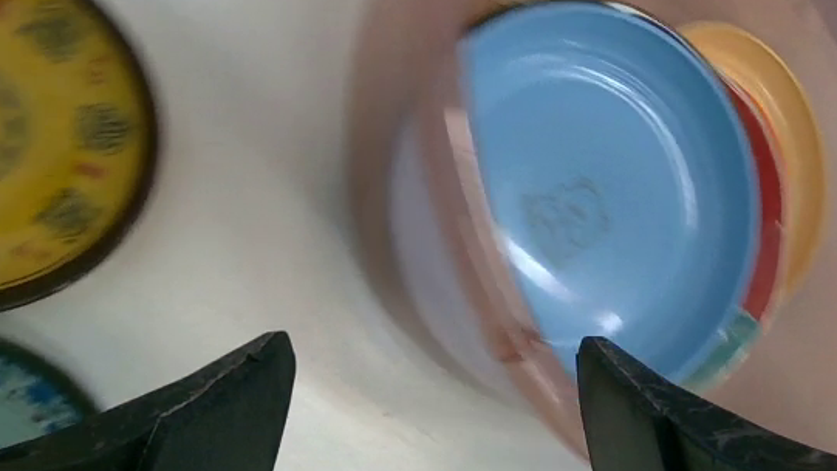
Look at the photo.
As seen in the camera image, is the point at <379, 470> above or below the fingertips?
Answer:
below
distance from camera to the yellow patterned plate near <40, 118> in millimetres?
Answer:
250 millimeters
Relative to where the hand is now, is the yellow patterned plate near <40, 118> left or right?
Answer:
left
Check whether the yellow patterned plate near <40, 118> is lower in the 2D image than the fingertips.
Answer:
no
